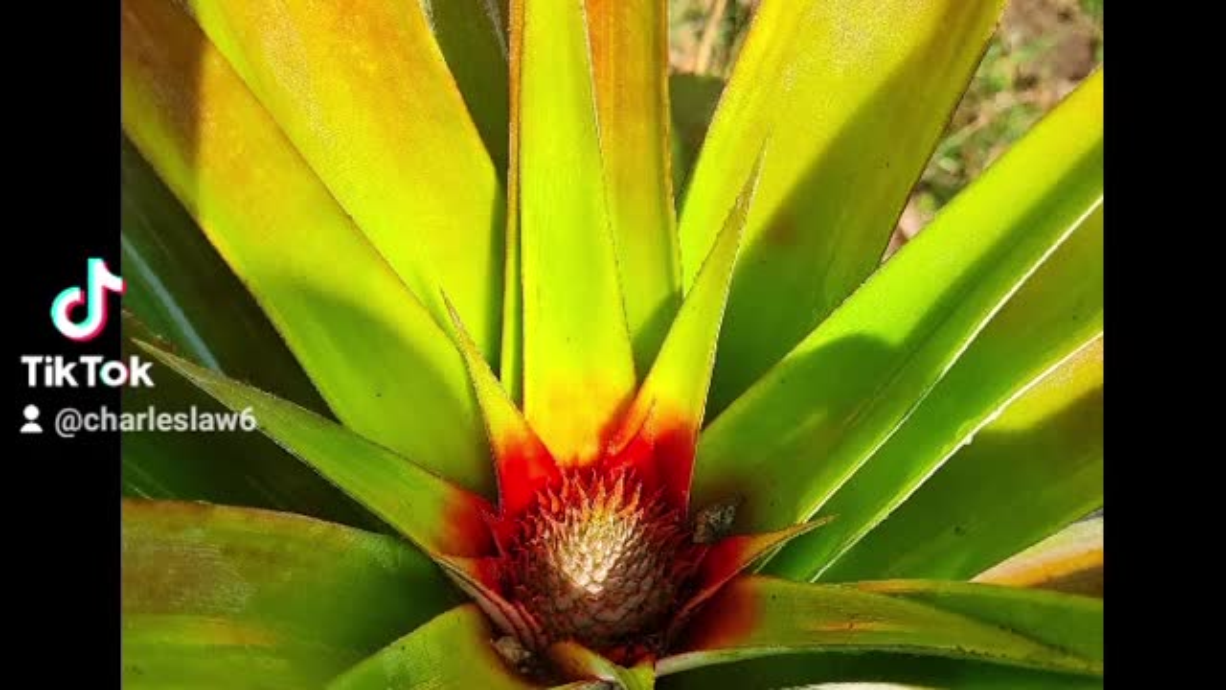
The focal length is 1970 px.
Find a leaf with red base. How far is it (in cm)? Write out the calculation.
Location: (682, 368)
Edges: (648, 480), (763, 150)
Span in the image = sqrt((763 - 648)^2 + (480 - 150)^2) = 349 px
Physical span: about 11.3 cm
Depth = focal length * physical span / span in the image = 1970 * 11.3 / 349 = 63.8 cm
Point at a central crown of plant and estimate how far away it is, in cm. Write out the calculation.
Location: (598, 560)
Edges: (502, 577), (692, 545)
Span in the image = sqrt((692 - 502)^2 + (577 - 545)^2) = 193 px
Physical span: about 6.0 cm
Depth = focal length * physical span / span in the image = 1970 * 6.0 / 193 = 61.2 cm
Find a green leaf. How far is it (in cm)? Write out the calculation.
Location: (903, 326)
Edges: (707, 503), (1098, 73)
Span in the image = sqrt((1098 - 707)^2 + (503 - 73)^2) = 581 px
Physical span: about 18.5 cm
Depth = focal length * physical span / span in the image = 1970 * 18.5 / 581 = 62.7 cm
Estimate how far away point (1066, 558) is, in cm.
73.4
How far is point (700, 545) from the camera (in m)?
0.647
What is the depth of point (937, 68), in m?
0.675
